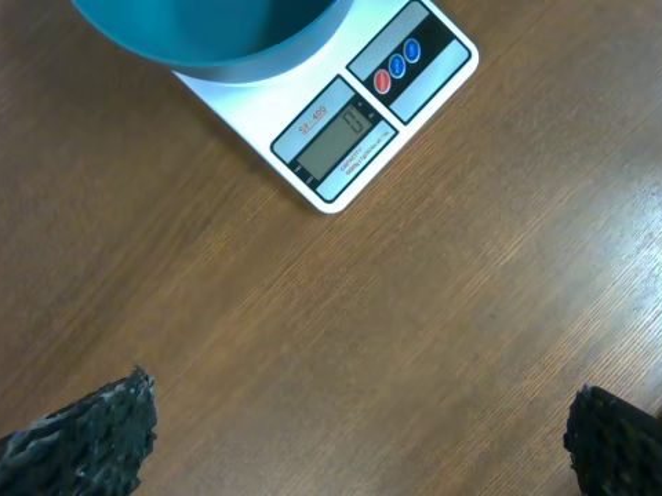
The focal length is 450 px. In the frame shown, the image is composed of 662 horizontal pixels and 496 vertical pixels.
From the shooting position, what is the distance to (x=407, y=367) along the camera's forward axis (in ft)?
0.98

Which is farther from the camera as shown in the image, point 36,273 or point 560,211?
point 36,273

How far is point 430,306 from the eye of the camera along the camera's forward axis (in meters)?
0.30

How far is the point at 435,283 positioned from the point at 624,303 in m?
0.13

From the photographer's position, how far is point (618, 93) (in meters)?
0.30

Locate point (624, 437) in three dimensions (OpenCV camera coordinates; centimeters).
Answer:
(5.3, 3.4, 7.6)

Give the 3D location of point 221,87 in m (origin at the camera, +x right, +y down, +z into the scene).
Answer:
(-0.072, -0.107, 0.304)

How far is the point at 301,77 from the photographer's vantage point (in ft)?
0.98

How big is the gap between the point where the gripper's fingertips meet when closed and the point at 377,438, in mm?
226

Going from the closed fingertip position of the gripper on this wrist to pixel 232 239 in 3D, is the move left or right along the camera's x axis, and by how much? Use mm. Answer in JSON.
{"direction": "left", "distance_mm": 75}

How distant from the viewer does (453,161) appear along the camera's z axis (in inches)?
12.04

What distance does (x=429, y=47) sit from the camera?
0.29m

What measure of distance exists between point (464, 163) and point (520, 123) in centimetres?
4.9

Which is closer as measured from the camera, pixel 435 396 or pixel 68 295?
pixel 435 396

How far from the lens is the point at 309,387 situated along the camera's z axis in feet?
1.00

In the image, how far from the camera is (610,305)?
0.29m

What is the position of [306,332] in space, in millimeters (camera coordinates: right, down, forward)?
(-16, 58, 309)

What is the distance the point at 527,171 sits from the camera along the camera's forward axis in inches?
11.80

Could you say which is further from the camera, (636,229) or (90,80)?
(90,80)

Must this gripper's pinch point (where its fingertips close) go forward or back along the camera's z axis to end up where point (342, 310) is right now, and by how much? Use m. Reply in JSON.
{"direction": "forward", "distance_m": 0.212}

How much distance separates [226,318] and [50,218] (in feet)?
0.48

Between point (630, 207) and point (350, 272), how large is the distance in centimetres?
19.8

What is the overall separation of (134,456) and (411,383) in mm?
233

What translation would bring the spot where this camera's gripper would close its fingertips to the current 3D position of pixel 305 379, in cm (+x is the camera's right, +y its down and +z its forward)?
(-2.4, 5.6, 21.2)

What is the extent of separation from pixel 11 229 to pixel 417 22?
31.9 cm
